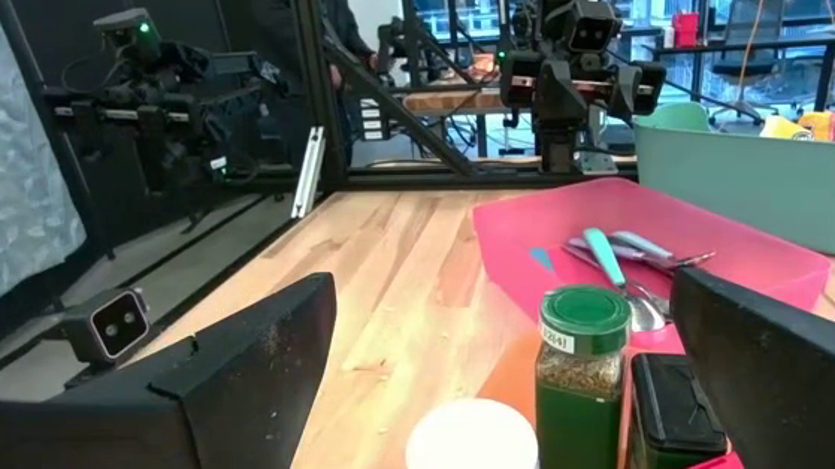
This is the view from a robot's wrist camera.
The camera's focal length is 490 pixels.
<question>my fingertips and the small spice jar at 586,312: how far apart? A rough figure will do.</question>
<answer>13 cm</answer>
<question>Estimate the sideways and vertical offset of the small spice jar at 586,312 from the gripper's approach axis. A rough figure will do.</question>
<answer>right: 4 cm / down: 7 cm</answer>
